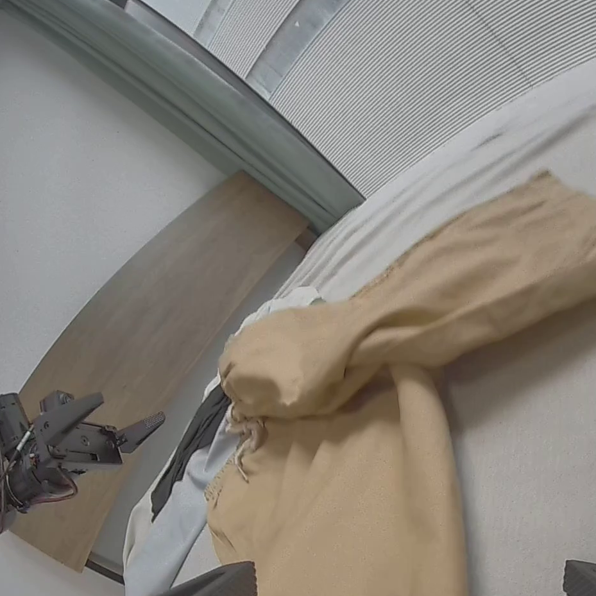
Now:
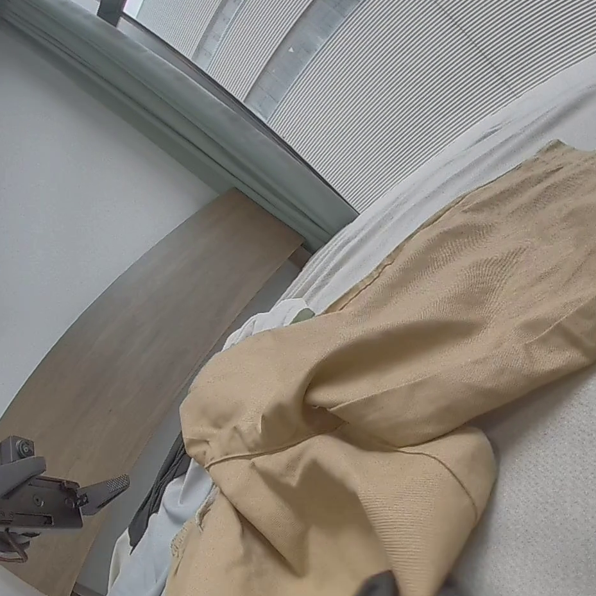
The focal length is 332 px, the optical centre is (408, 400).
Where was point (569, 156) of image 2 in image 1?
[553, 190]
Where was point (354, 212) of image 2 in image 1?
[359, 197]
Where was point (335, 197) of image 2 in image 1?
[340, 181]
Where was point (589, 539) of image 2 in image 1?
[520, 479]
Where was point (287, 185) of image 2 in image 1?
[294, 168]
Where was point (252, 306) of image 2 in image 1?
[260, 287]
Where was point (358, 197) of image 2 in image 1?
[362, 180]
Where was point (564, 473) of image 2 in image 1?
[510, 442]
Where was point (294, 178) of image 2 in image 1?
[301, 162]
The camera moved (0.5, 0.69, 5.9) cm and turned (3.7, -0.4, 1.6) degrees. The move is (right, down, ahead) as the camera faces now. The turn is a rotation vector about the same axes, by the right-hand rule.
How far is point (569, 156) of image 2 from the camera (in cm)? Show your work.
In image 1: (553, 190)
Lens distortion: too large to triangulate
Depth ≈ 19.2 cm
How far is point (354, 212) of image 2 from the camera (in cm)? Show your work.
In image 1: (359, 197)
Lens distortion: too large to triangulate
Depth ≈ 119.5 cm
